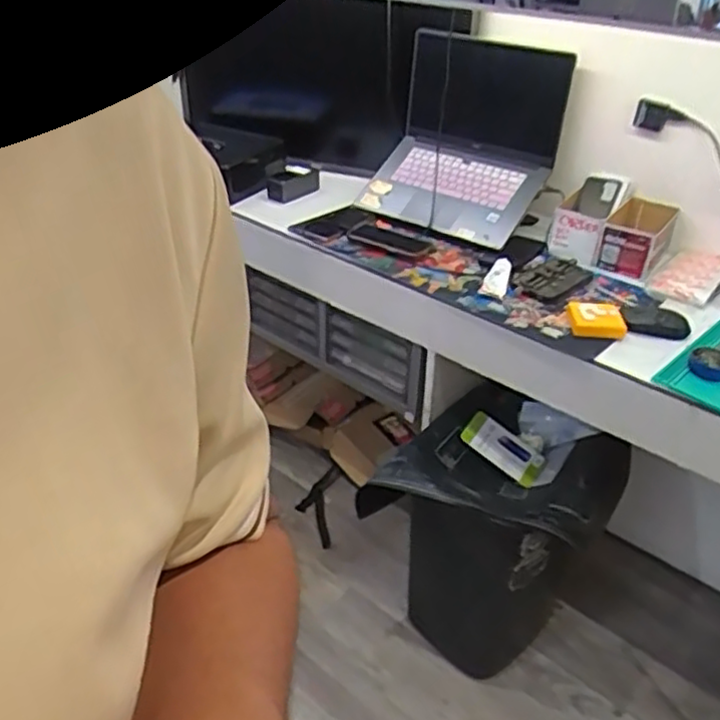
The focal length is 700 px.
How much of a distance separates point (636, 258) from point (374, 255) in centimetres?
43.8

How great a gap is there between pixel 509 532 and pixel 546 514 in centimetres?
6.7

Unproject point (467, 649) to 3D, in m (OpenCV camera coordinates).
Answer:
(0.231, 0.619, 1.491)

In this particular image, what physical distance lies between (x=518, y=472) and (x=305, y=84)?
2.950ft

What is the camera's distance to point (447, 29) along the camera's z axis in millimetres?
1194

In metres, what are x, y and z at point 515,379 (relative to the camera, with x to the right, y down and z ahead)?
(0.247, 0.031, 1.104)

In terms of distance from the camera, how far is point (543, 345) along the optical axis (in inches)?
41.15

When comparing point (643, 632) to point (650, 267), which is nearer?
point (650, 267)

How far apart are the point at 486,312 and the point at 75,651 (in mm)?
960

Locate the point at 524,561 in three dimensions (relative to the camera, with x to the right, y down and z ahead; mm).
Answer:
(287, 349, 1211)

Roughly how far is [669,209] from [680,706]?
966 mm

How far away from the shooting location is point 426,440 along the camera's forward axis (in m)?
1.286

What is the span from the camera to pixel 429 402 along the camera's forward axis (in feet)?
4.196

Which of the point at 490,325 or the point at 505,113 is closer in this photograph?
the point at 490,325

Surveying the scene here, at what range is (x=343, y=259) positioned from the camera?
1.276 m

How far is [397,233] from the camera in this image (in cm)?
129.3

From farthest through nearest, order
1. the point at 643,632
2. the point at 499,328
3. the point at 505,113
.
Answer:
the point at 643,632
the point at 505,113
the point at 499,328

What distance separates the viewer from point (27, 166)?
192 millimetres

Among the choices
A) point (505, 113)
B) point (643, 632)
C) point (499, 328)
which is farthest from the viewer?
point (643, 632)

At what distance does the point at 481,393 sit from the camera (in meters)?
1.311

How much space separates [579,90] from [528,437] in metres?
0.622

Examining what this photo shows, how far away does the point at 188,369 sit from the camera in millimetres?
224
